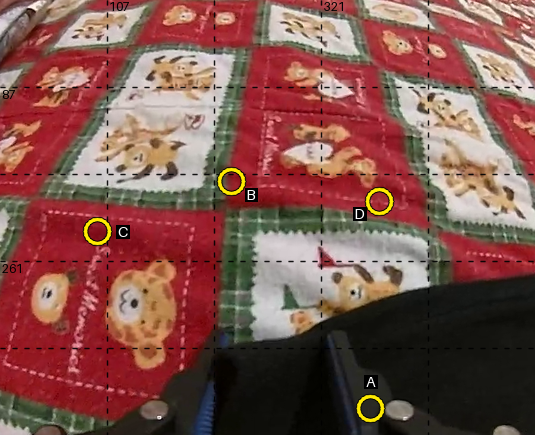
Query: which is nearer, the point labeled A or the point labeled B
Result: the point labeled A
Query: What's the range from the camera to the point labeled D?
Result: 165 millimetres
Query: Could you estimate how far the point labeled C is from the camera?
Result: 144 millimetres
